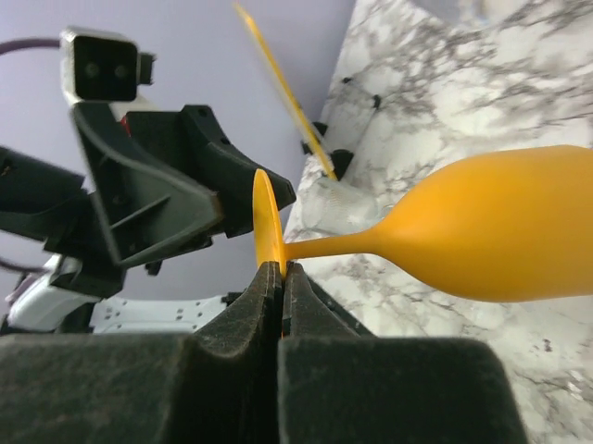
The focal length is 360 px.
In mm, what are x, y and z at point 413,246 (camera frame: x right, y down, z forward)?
(48, 9, 154)

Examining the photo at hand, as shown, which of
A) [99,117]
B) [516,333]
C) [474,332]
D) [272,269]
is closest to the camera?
[272,269]

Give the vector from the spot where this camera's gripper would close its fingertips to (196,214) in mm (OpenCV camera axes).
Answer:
(-43, -24, 23)

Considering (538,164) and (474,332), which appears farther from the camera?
(474,332)

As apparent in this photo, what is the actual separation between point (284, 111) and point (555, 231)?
2.412ft

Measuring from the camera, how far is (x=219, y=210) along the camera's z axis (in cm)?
16.6

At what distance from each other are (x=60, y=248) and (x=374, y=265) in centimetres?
36.2

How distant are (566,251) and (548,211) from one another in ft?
0.053

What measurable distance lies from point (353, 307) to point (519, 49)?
36.5 centimetres

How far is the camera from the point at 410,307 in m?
0.418

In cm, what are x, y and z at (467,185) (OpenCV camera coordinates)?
(6.9, -1.6, 14.8)

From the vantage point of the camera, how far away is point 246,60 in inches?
29.91

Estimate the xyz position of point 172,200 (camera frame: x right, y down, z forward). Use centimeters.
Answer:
(-6.4, -1.2, 18.4)

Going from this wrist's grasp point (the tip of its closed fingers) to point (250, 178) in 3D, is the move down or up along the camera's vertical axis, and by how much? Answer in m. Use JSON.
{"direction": "up", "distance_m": 0.047}

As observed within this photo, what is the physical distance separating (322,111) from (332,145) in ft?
0.405

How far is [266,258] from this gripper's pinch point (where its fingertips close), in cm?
1.9

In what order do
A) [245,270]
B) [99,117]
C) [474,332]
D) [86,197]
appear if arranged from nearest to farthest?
[99,117] → [86,197] → [474,332] → [245,270]

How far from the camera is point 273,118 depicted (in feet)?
2.642

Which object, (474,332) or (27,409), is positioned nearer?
(27,409)

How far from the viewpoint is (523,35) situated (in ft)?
1.195

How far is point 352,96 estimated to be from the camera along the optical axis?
67.3 centimetres

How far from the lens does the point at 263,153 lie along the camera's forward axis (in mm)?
811

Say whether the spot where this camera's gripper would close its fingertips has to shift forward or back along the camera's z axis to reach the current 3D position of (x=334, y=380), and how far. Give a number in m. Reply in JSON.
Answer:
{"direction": "back", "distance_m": 0.118}

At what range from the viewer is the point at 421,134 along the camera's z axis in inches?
18.61

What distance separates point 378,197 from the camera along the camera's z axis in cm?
52.4

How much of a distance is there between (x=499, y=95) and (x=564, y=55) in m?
0.063
